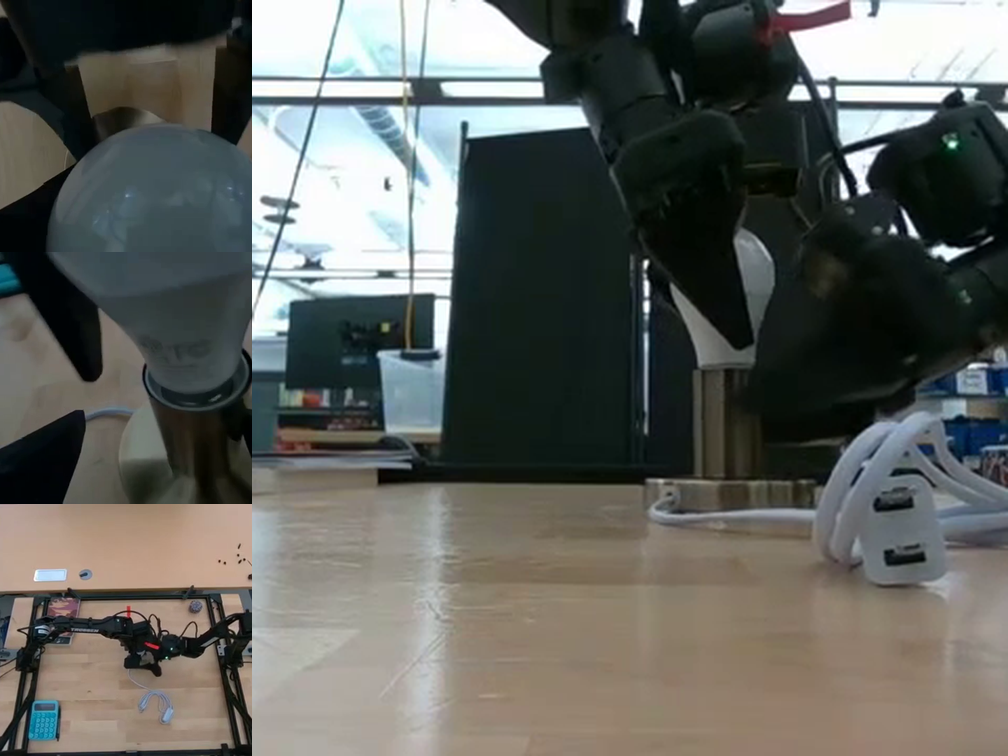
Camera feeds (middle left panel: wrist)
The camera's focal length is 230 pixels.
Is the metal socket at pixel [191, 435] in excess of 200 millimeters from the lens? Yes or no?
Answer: no
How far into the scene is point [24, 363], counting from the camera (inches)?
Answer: 10.6 inches
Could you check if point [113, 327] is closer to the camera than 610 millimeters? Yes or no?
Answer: yes
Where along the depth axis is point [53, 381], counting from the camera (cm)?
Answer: 23.4 centimeters
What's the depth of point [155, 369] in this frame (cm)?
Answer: 7.5 centimeters
